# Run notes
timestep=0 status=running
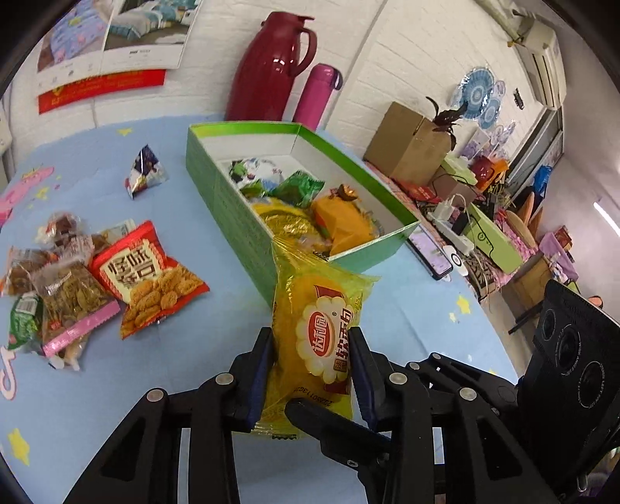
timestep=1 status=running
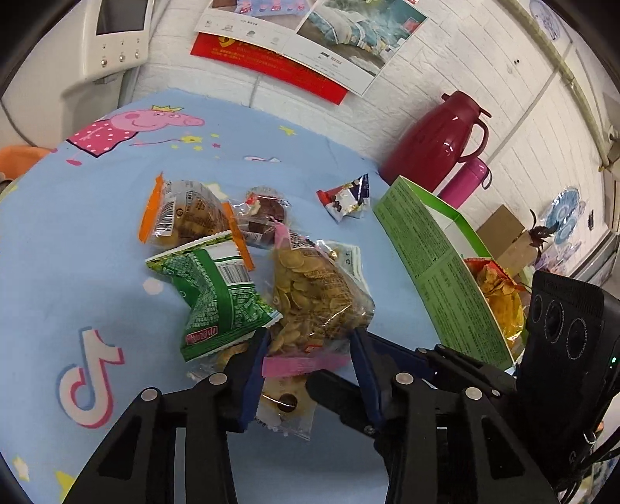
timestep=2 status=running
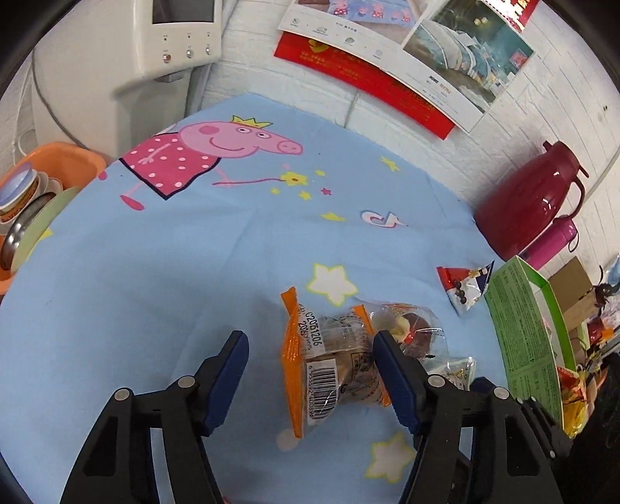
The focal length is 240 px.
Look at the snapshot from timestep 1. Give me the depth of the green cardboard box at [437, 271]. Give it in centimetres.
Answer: 24.4 cm.
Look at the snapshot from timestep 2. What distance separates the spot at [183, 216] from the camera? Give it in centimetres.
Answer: 15.8 cm.
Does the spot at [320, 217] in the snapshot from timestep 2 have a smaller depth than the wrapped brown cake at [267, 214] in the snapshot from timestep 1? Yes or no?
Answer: No.
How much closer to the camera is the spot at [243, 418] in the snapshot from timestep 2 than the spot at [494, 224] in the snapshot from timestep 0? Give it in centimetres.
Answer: 61.8 cm.
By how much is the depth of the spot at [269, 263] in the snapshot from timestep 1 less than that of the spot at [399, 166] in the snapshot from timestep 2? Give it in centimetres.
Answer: 21.0 cm.
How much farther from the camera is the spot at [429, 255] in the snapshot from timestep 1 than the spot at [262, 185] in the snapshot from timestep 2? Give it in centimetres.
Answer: 4.5 cm.
